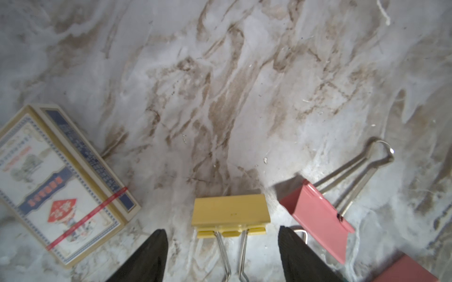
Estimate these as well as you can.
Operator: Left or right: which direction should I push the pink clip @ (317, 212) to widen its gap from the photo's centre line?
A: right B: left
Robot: A: right
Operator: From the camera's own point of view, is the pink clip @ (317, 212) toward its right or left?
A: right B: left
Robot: A: right
